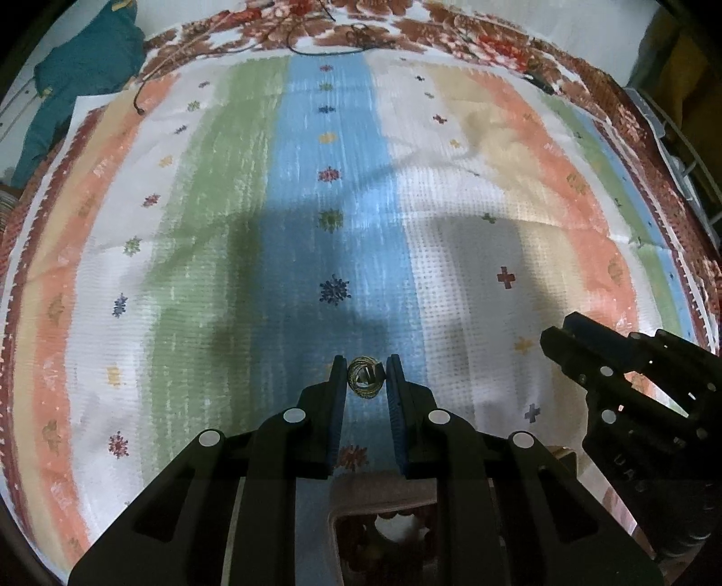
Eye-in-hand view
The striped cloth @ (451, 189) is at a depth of 24 cm.
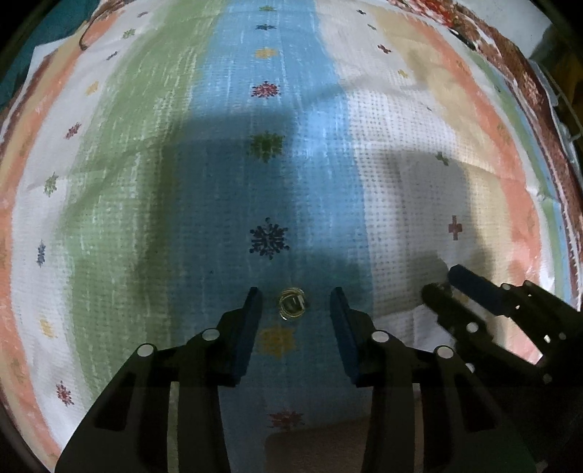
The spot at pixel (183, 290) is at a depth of 11 cm.
